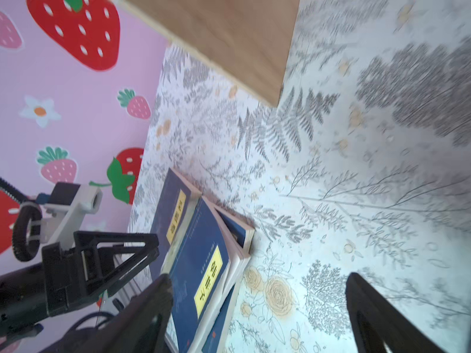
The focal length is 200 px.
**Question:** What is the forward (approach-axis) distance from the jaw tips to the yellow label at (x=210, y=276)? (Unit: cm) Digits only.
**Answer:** 11.9

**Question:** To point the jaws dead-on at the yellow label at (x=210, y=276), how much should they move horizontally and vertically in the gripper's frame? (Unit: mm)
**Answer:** 68 left, then 147 down

